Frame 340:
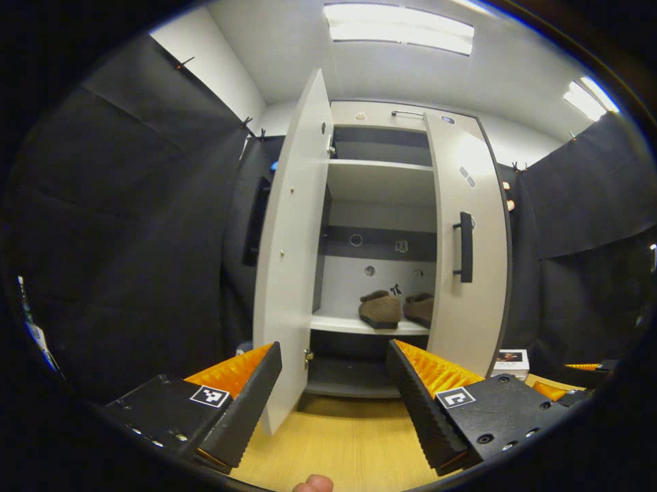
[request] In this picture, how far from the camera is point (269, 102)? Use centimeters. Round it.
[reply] 175 centimeters.
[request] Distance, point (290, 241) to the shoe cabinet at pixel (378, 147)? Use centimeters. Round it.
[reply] 56 centimeters.
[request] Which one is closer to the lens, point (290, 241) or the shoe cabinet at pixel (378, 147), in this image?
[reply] Point (290, 241).
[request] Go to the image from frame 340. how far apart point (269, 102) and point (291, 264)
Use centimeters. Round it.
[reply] 233 centimeters.
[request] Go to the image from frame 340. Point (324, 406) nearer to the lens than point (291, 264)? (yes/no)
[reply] No.
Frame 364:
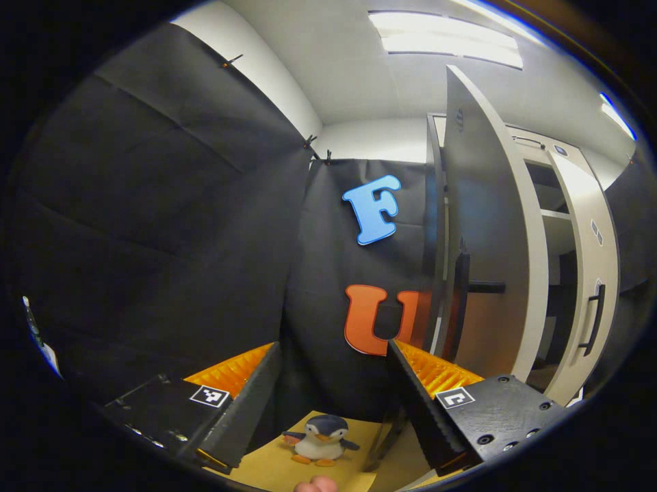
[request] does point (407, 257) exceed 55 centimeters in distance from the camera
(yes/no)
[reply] Yes.
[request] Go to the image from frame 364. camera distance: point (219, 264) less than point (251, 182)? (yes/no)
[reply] Yes.
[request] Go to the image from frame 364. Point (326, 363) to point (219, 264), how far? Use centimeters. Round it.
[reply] 58 centimeters.
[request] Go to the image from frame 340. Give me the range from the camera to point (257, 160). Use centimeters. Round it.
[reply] 112 centimeters.
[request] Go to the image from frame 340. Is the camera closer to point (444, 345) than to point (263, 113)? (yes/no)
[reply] Yes.
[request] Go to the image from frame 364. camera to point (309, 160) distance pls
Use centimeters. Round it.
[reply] 105 centimeters.
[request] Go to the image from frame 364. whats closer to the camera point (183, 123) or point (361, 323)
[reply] Point (183, 123).
